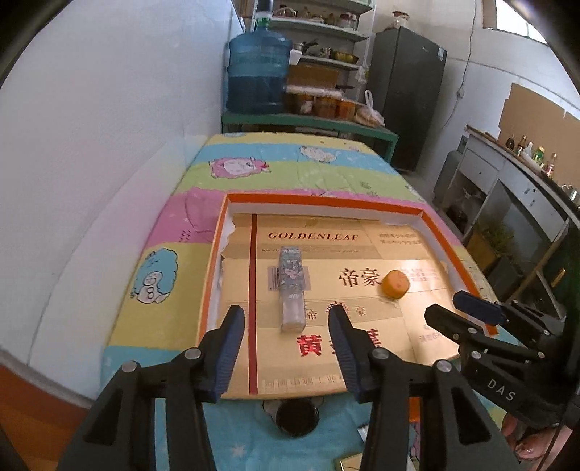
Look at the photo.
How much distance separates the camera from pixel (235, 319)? Around 4.1 in.
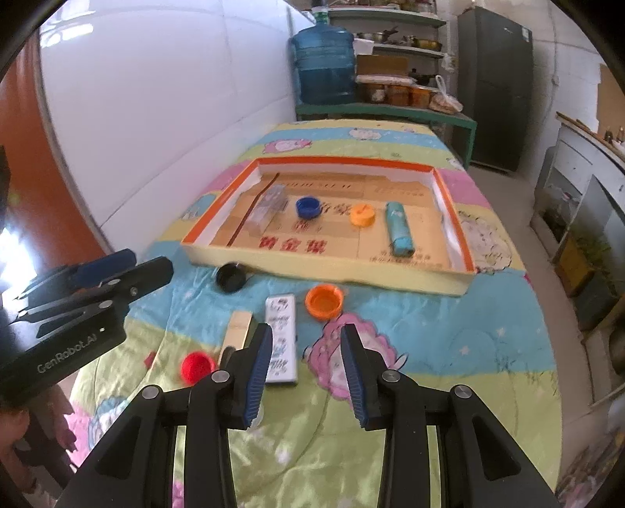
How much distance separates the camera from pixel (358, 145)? Around 19.0 in.
